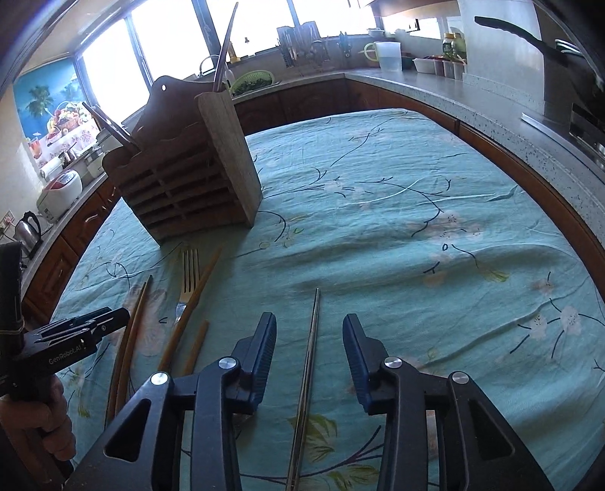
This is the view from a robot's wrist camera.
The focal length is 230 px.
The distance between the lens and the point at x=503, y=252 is 0.135 metres.
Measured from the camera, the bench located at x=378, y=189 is 0.220 metres away.
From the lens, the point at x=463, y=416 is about 0.047 metres away.
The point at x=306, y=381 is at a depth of 0.119 metres.
